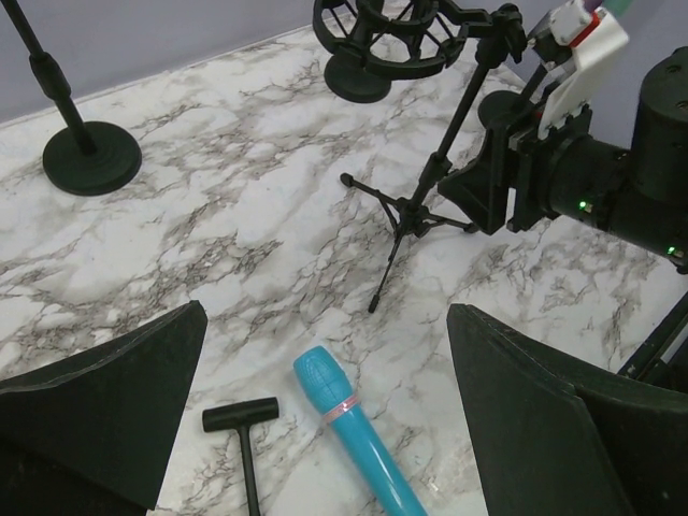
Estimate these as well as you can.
To get to the microphone located at (328,389), must the small black tripod stand located at (505,42) move right or left in the picture?
left

Would moving the gripper ahead by 54 centimeters carry its fingertips past the small black tripod stand located at (505,42)? Answer yes or no.
yes

Toward the microphone located at (328,389) in the image: is the small black tripod stand located at (505,42) moved up or down?
down

Would the fingertips stop short of being level with the microphone located at (328,389) if the gripper moved 5 centimeters the way it points? Answer yes or no.
yes

